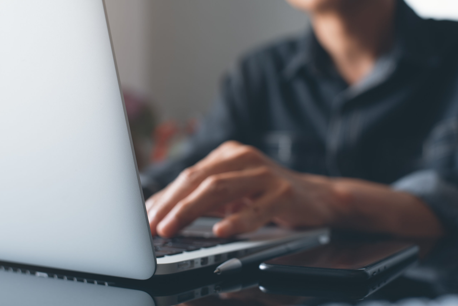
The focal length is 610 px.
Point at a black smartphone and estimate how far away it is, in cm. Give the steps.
Position in the image: (343, 260)
Edge pixels: (260, 268), (417, 252)
Size in the image = sqrt((417 - 260)^2 + (268 - 252)^2) = 158 px
True size ≈ 14.0 cm
Distance from the camera = focal length * true size / size in the image = 610 * 14.0 / 158 = 54.1 cm
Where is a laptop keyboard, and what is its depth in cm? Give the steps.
Position in the image: (184, 244)
Edge pixels: (154, 247), (239, 240)
Size in the image = sqrt((239 - 154)^2 + (247 - 240)^2) = 85 px
True size ≈ 8.0 cm
Distance from the camera = focal length * true size / size in the image = 610 * 8.0 / 85 = 57.4 cm
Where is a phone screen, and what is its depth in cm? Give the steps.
Position in the image: (342, 255)
Edge pixels: (265, 262), (411, 245)
Size in the image = sqrt((411 - 265)^2 + (262 - 245)^2) = 147 px
True size ≈ 13.6 cm
Distance from the camera = focal length * true size / size in the image = 610 * 13.6 / 147 = 56.4 cm
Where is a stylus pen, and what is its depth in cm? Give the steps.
Position in the image: (269, 254)
Edge pixels: (214, 271), (327, 236)
Size in the image = sqrt((327 - 214)^2 + (271 - 236)^2) = 118 px
True size ≈ 11.2 cm
Distance from the camera = focal length * true size / size in the image = 610 * 11.2 / 118 = 57.9 cm
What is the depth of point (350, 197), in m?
0.835
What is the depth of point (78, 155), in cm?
45.1
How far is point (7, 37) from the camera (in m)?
0.461
